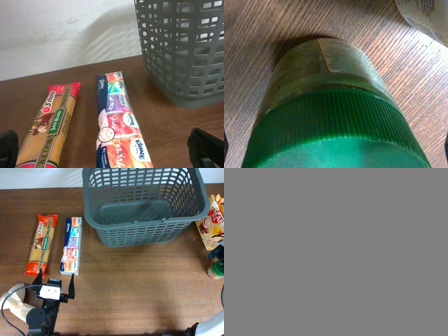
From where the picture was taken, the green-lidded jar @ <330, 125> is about 5.6 centimetres away.
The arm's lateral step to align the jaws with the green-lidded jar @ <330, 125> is 0.2 centimetres left.
